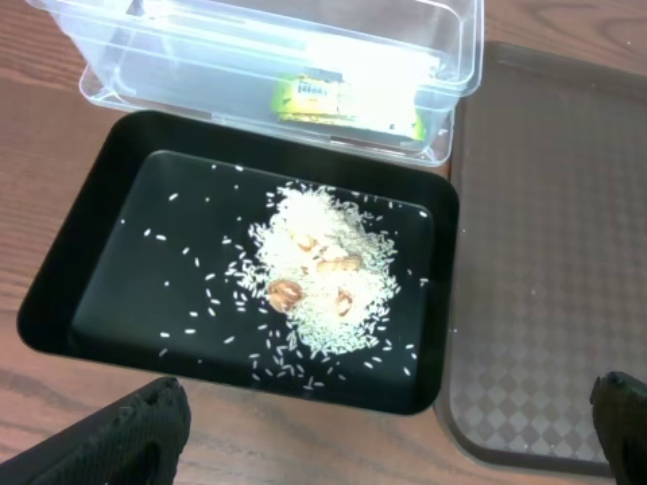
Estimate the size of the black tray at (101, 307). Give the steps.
Real span ≈ 27.3 cm
Edge pixels: (63, 226), (449, 294)
Span in pixels = √((449 − 63)² + (294 − 226)²) = 392 px
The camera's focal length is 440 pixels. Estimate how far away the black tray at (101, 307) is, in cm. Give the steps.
Depth = focal length × real span / span in pixels = 440 × 27.3 / 392 = 30.6 cm
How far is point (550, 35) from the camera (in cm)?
50.4
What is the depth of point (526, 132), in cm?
44.1
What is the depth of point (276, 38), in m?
0.433
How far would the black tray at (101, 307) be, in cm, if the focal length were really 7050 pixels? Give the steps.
Depth = focal length × real span / span in pixels = 7050 × 27.3 / 392 = 491.0 cm
